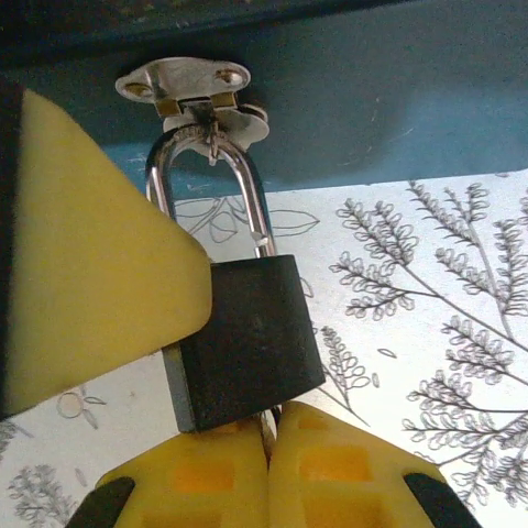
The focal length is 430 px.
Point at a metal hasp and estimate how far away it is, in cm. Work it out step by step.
Location: (191, 90)
Endpoints: (118, 78), (264, 111)
Apparent size = √((264 − 118)² + (111 − 78)²) = 150 px
Real size ≈ 2.9 cm
Depth = focal length × real size ÷ apparent size = 430 × 2.9 ÷ 150 = 8.3 cm
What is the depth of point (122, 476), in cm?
6.4
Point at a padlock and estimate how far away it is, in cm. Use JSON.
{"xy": [253, 360], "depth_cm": 7.8}
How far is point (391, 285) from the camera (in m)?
0.121
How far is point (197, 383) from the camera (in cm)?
7.4
